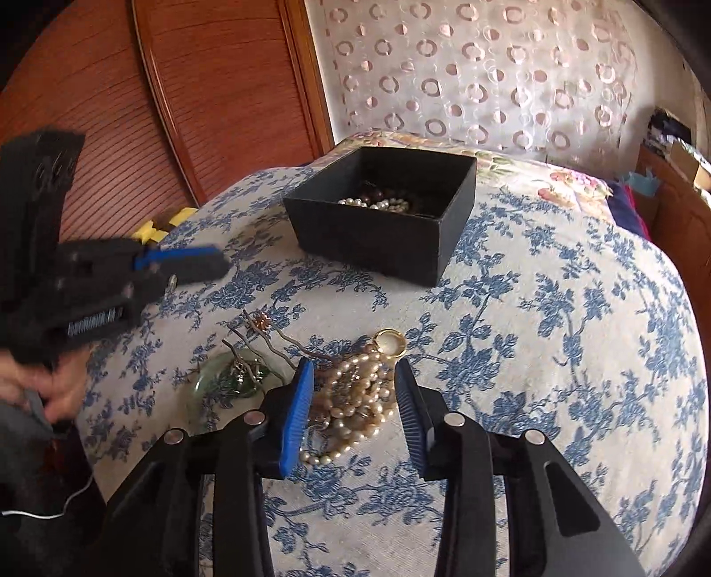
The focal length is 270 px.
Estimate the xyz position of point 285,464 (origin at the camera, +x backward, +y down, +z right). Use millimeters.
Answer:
(-59, 42, -18)

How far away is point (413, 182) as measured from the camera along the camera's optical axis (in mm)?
261

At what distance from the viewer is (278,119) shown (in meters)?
1.000

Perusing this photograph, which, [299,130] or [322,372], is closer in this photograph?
[322,372]

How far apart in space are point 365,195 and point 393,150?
0.058 meters

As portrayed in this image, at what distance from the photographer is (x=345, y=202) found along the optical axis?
0.821ft

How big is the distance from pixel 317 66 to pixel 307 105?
1085 millimetres

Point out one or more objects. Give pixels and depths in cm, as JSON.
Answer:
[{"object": "box", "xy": [382, 249], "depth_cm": 18.9}, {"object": "pearls", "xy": [356, 400], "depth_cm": 13.2}]

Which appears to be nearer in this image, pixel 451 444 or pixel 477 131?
pixel 451 444

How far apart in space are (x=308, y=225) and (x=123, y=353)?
0.225 meters

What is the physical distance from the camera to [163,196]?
2.341 ft

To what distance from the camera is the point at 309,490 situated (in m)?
0.114

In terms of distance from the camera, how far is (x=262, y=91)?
0.860m

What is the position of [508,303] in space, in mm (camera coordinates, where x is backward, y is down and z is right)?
(-170, 3, 108)

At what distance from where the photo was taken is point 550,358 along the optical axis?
0.136 meters

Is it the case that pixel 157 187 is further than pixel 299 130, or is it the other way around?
pixel 299 130

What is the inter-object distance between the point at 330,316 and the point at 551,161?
2123mm

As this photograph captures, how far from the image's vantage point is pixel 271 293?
21.6 cm
